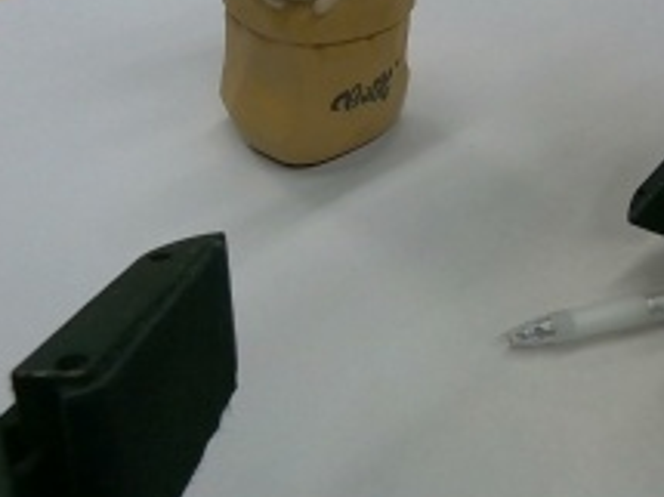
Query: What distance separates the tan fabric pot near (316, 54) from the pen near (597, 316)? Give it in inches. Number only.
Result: 5.7
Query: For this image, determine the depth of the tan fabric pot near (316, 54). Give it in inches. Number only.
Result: 10.2
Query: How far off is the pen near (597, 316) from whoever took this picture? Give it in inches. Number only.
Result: 9.1
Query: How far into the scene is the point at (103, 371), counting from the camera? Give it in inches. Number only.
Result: 2.8
